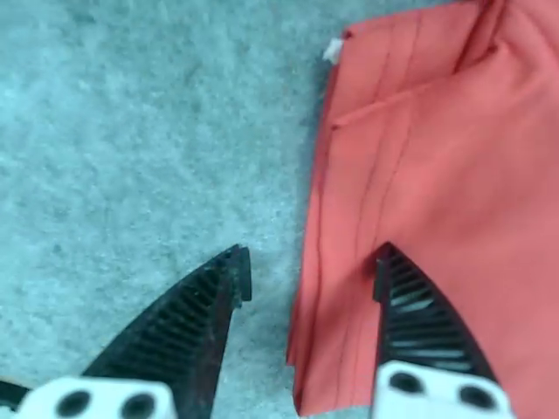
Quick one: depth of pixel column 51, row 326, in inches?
5.1 inches
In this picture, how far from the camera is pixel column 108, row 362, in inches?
3.3 inches
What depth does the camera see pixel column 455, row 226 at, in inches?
4.7 inches
